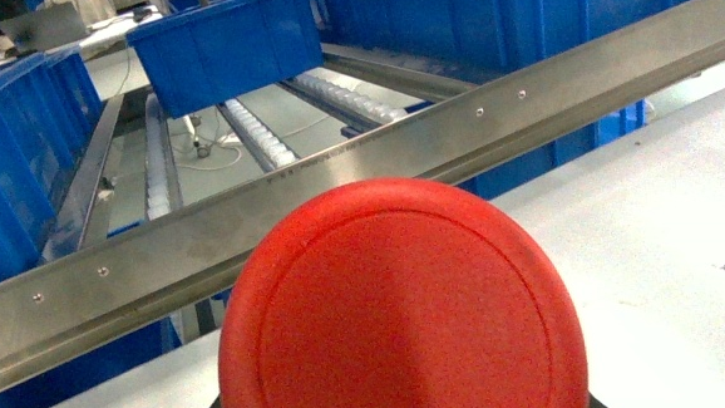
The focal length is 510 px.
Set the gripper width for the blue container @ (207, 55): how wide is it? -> 167 mm
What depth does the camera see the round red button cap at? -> It's 69 mm away.
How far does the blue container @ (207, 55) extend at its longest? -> Looks like 315 mm.
